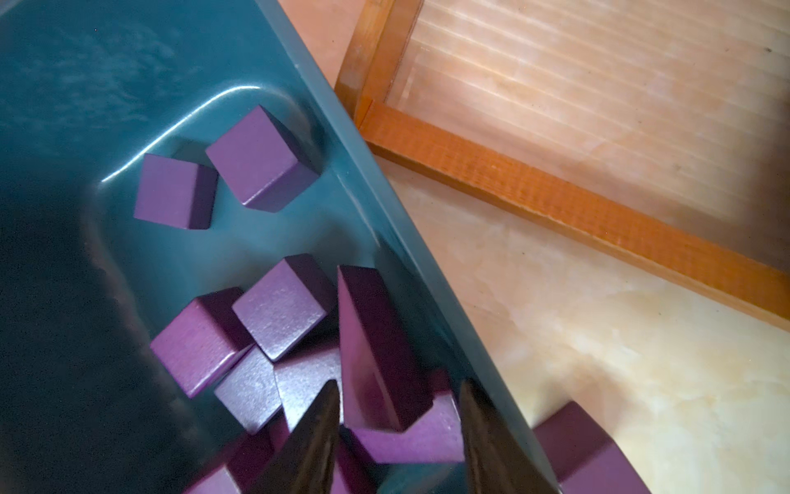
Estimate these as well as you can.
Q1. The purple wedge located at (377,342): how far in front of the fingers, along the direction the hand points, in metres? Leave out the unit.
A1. 0.012

